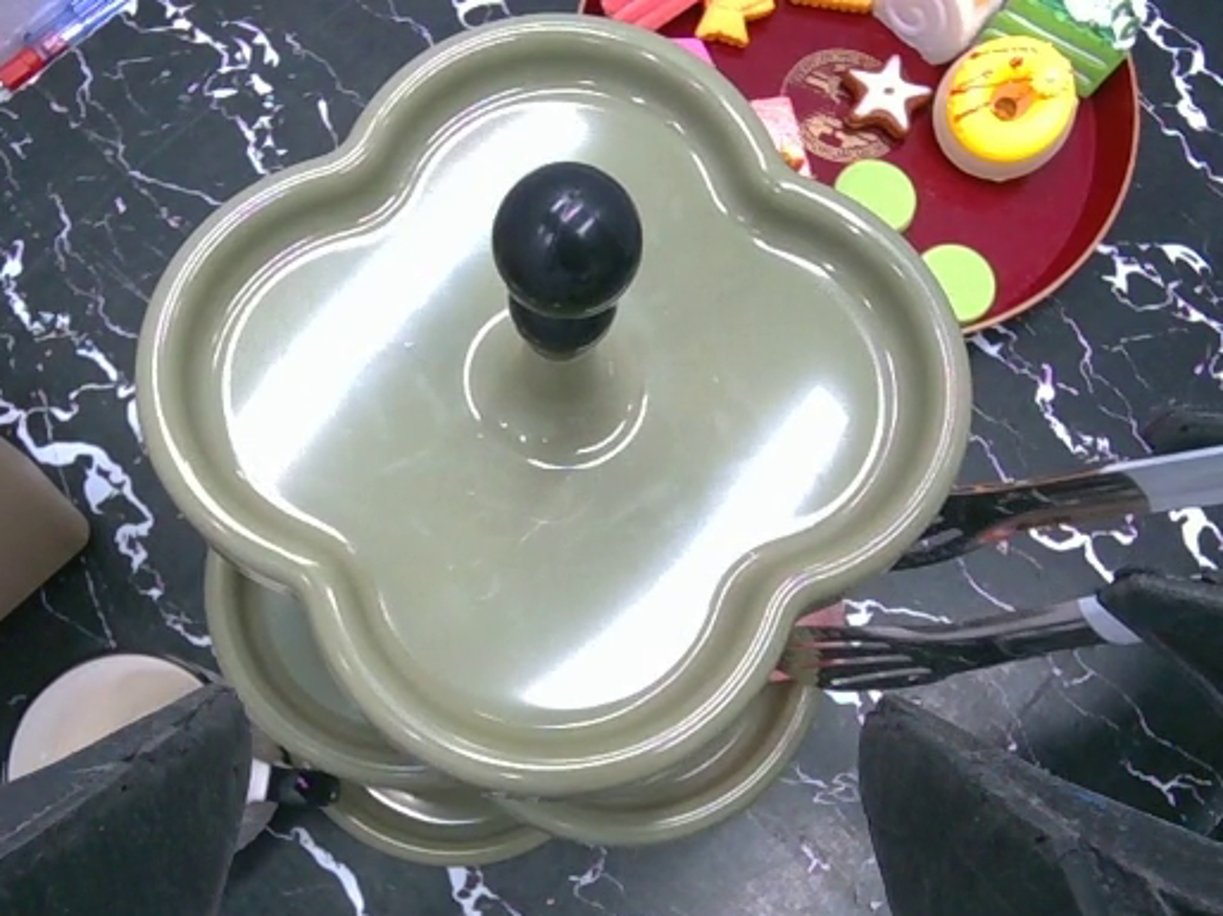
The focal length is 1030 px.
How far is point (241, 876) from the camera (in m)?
0.467
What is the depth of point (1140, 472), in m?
0.239
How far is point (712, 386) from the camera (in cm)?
26.4
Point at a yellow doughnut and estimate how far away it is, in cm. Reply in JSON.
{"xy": [1010, 101], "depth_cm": 52.6}
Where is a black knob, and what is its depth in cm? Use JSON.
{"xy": [567, 220], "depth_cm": 18.9}
